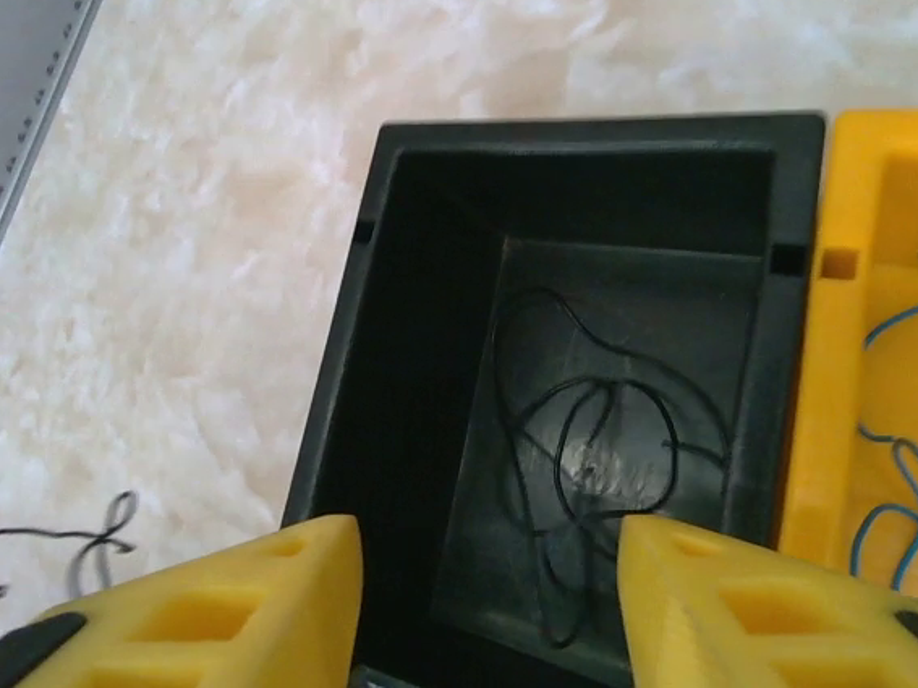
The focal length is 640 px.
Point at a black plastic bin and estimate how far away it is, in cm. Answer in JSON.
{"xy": [667, 227], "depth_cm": 20.0}
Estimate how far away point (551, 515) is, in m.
0.219
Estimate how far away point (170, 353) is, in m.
0.323
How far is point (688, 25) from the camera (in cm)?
24.2
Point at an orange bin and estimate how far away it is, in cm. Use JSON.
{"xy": [915, 178], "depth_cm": 13.6}
